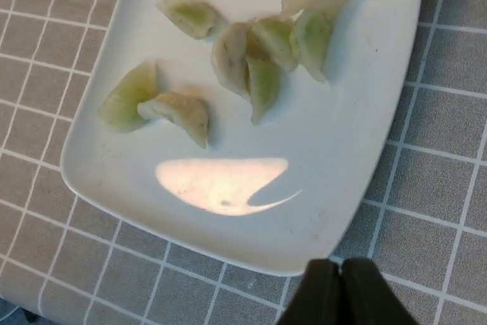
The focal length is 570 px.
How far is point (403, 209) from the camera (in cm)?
34.3
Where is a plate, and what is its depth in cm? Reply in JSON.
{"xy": [251, 199], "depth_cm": 37.9}
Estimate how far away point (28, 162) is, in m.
0.480
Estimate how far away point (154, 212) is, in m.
0.406
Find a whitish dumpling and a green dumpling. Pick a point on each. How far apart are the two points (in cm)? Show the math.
Whitish dumpling: at (136, 88), depth ~ 41.5 cm
Green dumpling: at (265, 74), depth ~ 37.9 cm
Gap across the image ~ 9.7 cm
Depth gap = 41.5 - 37.9 = 3.6 cm
Total distance = sqrt(gap across the image**2 + depth gap**2) = sqrt(9.7**2 + 3.6**2) = 10.3 cm
